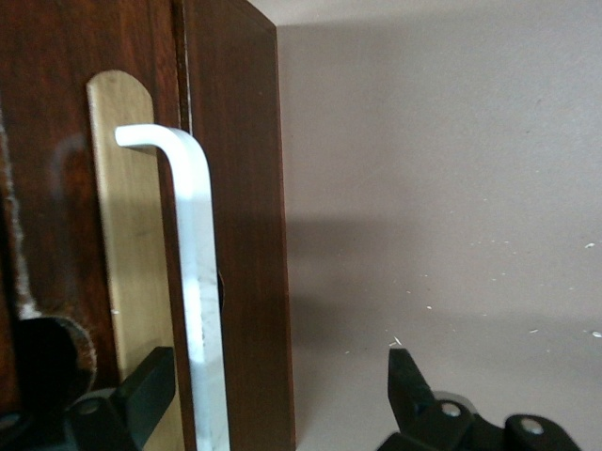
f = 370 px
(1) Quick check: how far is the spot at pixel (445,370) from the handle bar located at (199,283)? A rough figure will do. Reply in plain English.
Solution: The 3D distance between the spot at pixel (445,370) and the handle bar located at (199,283) comes to 20 centimeters.
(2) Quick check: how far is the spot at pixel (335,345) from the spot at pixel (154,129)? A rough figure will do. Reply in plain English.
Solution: The 3D distance between the spot at pixel (335,345) and the spot at pixel (154,129) comes to 22 centimeters.
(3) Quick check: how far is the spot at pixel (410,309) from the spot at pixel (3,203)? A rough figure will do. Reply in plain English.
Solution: The 3D distance between the spot at pixel (410,309) and the spot at pixel (3,203) comes to 23 centimeters.
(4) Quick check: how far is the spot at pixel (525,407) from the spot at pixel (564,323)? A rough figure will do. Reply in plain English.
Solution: The 3D distance between the spot at pixel (525,407) and the spot at pixel (564,323) comes to 6 centimeters.
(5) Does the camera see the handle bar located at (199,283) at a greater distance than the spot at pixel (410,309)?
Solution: Nope.
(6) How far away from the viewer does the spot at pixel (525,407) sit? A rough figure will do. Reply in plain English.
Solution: In camera coordinates, the spot at pixel (525,407) has a depth of 24 centimeters.
